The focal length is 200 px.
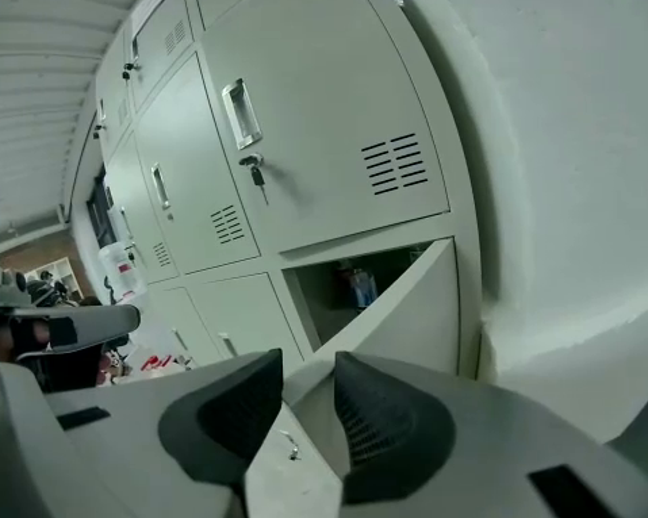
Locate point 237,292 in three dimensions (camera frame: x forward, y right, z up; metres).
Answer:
(0.404, -0.181, -0.073)

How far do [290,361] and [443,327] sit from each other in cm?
33.6

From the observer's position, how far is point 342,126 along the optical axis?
22.8cm

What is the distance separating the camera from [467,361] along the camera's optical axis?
294 mm

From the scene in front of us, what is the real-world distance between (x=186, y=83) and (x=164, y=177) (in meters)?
0.214

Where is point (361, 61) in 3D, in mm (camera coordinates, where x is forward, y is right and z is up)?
(191, 53, 244)

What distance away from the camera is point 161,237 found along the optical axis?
1.457ft

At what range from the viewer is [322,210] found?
27.0cm

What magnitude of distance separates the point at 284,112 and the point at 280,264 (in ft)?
0.765

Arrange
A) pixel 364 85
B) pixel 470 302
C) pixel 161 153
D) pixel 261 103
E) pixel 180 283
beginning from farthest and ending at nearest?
1. pixel 180 283
2. pixel 161 153
3. pixel 470 302
4. pixel 261 103
5. pixel 364 85

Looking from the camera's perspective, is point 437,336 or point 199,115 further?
point 199,115

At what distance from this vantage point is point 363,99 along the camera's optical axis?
21.0cm

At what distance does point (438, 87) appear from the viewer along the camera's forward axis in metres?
0.181

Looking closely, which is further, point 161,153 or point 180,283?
point 180,283

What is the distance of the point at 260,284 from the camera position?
37.2cm

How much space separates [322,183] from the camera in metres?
0.258

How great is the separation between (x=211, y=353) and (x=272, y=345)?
0.977 ft

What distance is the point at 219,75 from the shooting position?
0.776 ft

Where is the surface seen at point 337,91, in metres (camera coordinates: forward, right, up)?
(0.213, 0.021, 0.211)

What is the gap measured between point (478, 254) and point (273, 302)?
0.338m

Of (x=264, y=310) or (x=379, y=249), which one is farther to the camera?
(x=264, y=310)

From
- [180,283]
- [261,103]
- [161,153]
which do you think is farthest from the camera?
[180,283]

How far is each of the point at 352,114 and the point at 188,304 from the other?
1.958 feet
